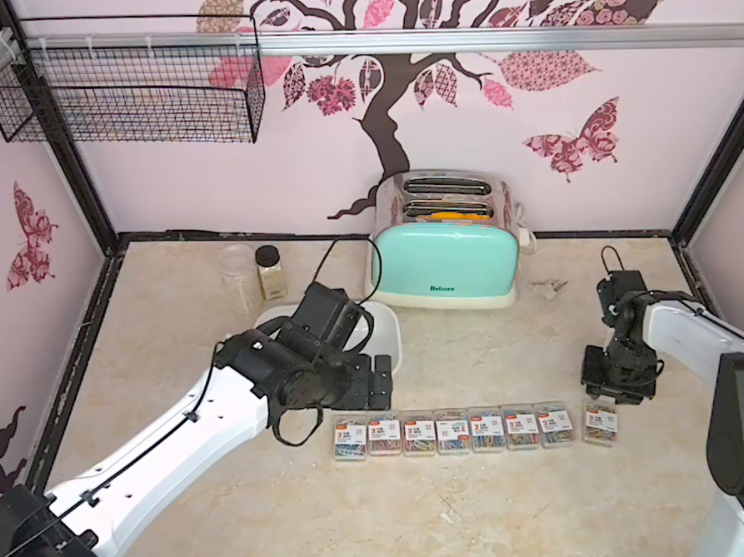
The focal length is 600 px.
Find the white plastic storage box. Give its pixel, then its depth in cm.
(383, 337), 106.4 cm
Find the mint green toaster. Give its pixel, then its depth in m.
(448, 238), 0.993 m
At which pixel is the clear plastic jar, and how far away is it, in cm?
(241, 280), 104.9 cm
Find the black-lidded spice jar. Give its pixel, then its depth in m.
(268, 261), 1.070 m
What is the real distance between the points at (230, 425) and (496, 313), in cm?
69.7
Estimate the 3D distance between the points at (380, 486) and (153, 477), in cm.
50.8
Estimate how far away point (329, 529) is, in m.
0.867
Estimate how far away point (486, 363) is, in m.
1.047
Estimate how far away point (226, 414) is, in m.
0.508
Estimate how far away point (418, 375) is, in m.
1.022
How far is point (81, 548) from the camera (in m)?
0.410
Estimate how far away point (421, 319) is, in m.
1.108
